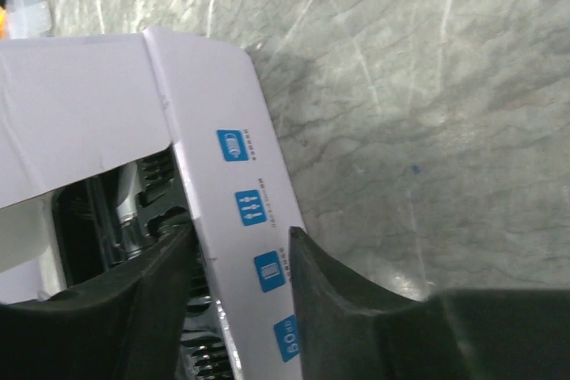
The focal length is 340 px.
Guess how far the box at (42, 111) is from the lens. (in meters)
Approx. 0.116 m.
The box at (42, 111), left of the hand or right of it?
Left.
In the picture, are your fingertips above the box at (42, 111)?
No.
